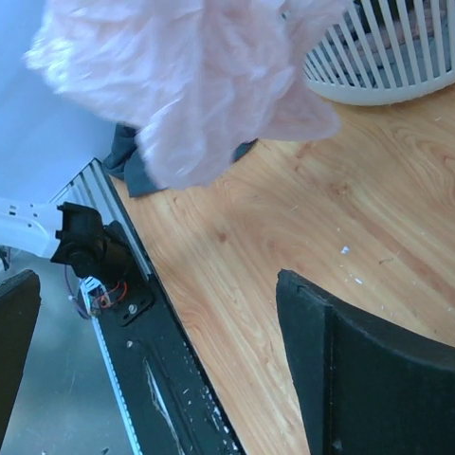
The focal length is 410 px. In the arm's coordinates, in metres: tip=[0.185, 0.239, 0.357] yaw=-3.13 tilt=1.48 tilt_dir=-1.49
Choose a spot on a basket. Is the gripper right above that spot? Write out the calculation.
Basket: pixel (376, 63)
Where the gripper would land: (361, 414)
Gap right in the picture ≈ 0.117 m
Gap up in the picture ≈ 0.329 m
Picture right, in the arm's axes = (cos(yaw), sin(yaw)) = (cos(-3.13), sin(-3.13)) = (-1.000, -0.012)
Picture up, in the arm's axes = (-sin(yaw), cos(yaw)) = (0.012, -1.000)
Move = gap right × picture right + gap up × picture up = 0.117 × (-1.000, -0.012) + 0.329 × (0.012, -1.000) = (-0.113, -0.330) m
New position = tip + move = (0.185, 0.239) + (-0.113, -0.330) = (0.072, -0.091) m
Distance to move = √((-0.113)² + (-0.330)²) = 0.349 m
Lined up (within 0.02 m)? 0.349 ≥ 0.02, so no
